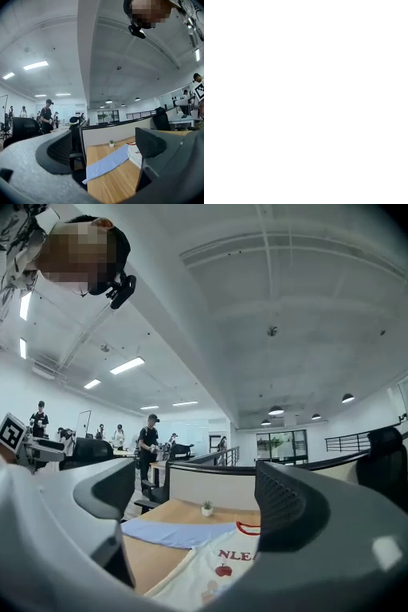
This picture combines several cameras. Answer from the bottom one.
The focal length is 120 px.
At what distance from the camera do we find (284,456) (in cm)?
586.3

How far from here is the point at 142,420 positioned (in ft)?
20.45

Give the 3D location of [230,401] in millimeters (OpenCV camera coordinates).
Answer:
(799, -182, 3693)

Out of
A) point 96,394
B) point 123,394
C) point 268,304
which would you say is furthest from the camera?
point 123,394

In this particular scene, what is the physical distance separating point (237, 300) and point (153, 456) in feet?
11.15

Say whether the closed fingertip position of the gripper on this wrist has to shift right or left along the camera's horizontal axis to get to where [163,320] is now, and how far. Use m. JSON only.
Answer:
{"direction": "left", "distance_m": 0.314}

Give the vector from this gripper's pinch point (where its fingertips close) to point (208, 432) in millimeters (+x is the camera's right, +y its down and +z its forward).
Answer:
(265, 1124, 5482)

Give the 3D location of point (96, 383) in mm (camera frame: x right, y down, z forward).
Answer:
(-3606, -825, 3097)

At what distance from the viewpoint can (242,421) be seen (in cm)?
681.4

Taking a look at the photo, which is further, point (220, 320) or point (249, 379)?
point (249, 379)

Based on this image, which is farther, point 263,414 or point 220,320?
point 263,414

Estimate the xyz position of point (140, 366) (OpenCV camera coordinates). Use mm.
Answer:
(-2162, -1412, 3675)

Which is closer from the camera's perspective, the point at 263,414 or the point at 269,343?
the point at 269,343

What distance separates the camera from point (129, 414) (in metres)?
5.64

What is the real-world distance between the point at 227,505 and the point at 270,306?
3082mm

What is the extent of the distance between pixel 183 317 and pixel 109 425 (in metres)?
5.65

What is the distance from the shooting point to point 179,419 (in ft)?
19.72

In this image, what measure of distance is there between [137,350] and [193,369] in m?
2.45

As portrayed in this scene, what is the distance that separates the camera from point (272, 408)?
3.84 m

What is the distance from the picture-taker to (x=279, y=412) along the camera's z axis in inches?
150.74

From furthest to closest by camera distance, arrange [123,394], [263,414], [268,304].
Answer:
[263,414] > [123,394] > [268,304]

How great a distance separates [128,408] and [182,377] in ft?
11.56

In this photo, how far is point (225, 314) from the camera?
2.05 metres

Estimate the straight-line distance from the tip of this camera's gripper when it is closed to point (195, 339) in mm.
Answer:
1460

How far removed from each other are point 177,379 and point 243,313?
333.4 cm

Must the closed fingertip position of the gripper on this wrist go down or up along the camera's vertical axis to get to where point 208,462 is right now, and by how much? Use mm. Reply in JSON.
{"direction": "down", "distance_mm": 778}

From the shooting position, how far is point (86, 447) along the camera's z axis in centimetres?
65.2
